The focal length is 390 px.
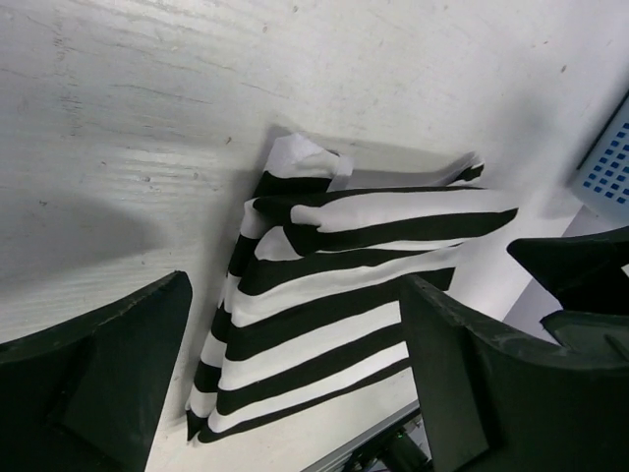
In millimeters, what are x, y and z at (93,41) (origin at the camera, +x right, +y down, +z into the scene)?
(-60, -56, 107)

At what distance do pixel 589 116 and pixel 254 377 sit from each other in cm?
42.8

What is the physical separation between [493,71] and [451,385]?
0.22 metres

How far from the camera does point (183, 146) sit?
0.14 m

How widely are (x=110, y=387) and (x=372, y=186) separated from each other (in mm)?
176

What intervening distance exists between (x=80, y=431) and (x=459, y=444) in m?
0.09

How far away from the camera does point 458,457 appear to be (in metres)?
0.09

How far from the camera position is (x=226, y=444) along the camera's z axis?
297 millimetres

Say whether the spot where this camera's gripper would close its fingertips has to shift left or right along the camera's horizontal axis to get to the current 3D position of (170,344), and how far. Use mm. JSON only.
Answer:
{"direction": "left", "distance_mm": 41}

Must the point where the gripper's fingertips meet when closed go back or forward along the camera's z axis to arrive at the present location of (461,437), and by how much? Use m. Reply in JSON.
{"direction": "back", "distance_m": 0.060}

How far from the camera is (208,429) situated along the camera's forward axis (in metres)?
0.22

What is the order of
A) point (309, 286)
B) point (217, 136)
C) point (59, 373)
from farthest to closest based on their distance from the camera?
1. point (309, 286)
2. point (217, 136)
3. point (59, 373)

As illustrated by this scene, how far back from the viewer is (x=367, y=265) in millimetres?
225

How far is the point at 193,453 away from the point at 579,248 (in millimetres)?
319

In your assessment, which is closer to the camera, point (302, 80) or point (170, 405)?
point (302, 80)

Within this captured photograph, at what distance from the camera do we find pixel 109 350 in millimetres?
92

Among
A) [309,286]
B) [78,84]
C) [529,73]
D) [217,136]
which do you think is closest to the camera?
[78,84]

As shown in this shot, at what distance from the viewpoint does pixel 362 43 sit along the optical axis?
16.6 centimetres

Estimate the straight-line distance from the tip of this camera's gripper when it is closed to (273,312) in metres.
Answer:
0.05

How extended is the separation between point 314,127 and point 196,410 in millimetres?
168

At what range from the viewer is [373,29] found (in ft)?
0.54

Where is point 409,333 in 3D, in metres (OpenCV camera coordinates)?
(0.036, 0.033, 0.135)

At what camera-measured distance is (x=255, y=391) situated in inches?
8.23

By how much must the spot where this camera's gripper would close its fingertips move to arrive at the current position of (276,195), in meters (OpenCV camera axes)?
(-0.008, -0.036, 0.021)

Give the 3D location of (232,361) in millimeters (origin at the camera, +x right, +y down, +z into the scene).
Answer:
(-36, 59, 186)

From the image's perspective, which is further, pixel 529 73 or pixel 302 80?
pixel 529 73

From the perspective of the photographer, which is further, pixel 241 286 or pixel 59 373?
pixel 241 286
